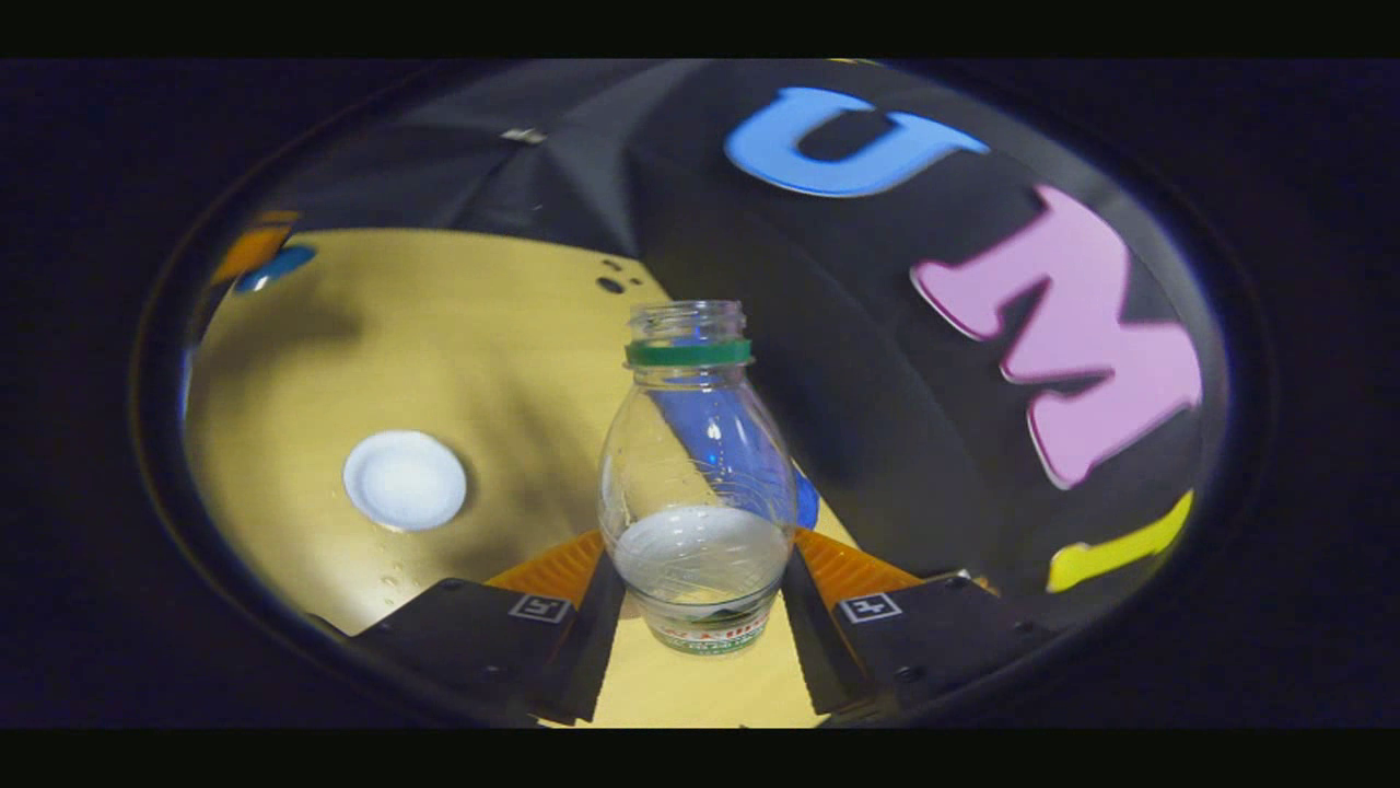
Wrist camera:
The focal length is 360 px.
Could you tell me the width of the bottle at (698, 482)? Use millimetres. Approx. 55 millimeters.
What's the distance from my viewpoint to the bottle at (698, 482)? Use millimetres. Approx. 91 millimeters.
